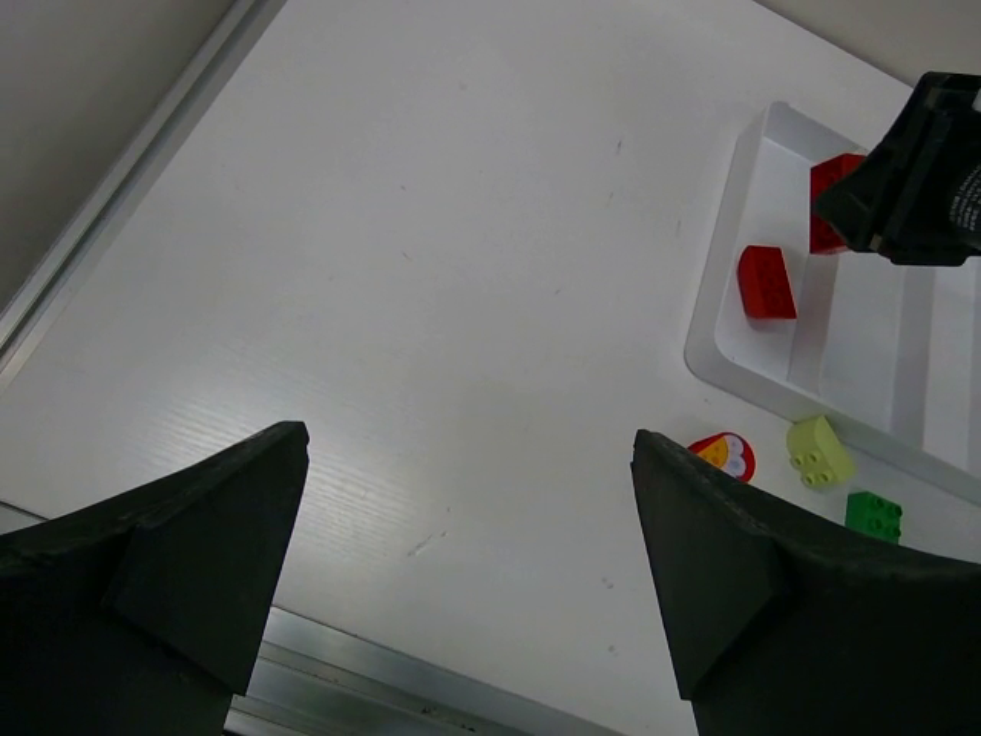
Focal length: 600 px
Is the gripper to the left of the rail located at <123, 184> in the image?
No
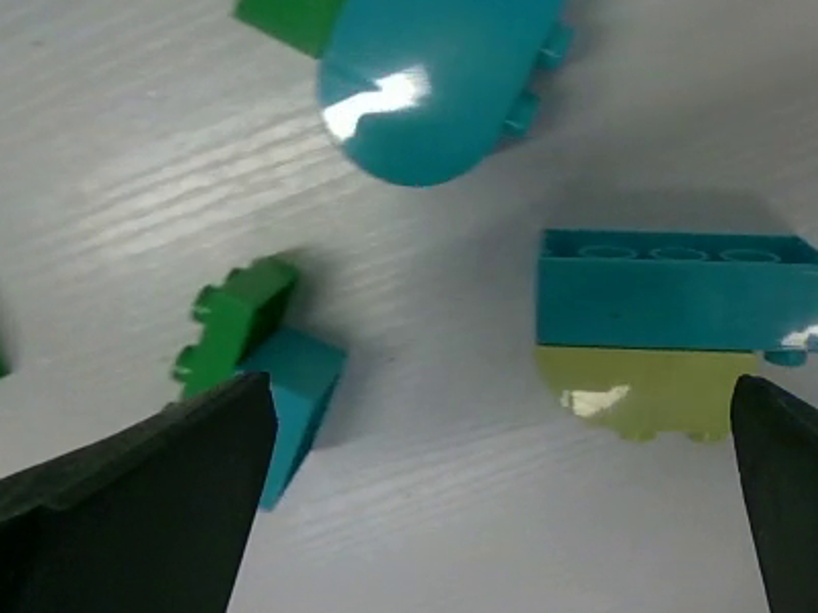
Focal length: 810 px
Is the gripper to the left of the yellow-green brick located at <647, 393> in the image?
Yes
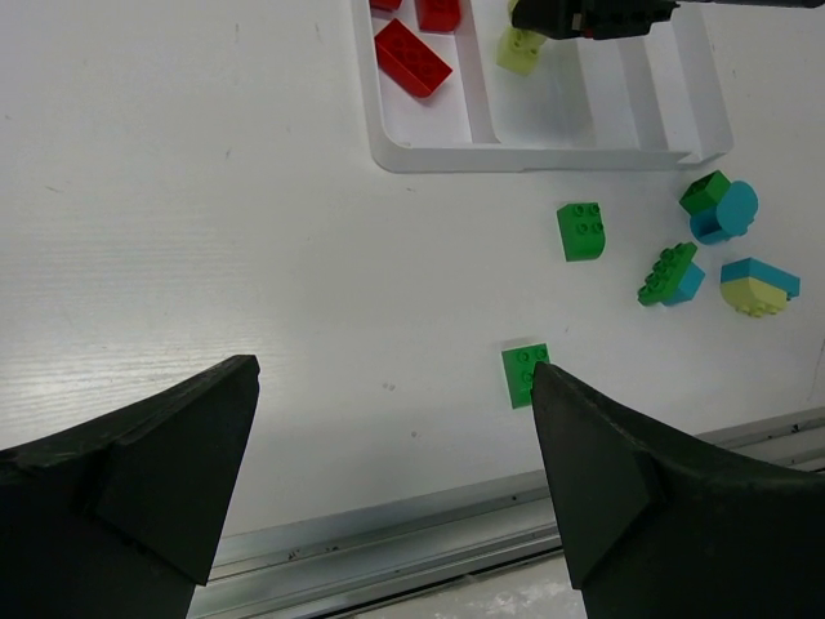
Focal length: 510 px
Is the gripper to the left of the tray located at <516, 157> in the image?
Yes
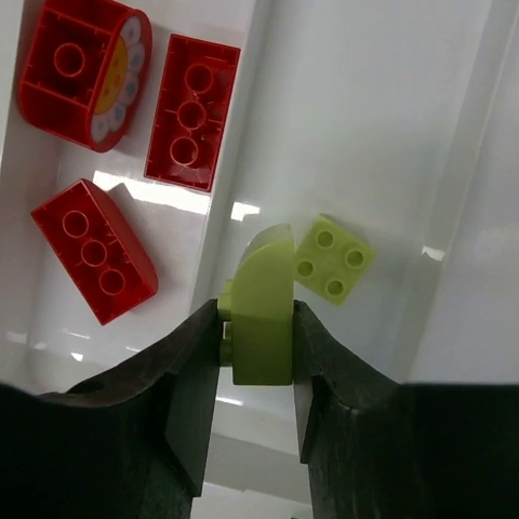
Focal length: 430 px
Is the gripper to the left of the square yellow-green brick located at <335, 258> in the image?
Yes
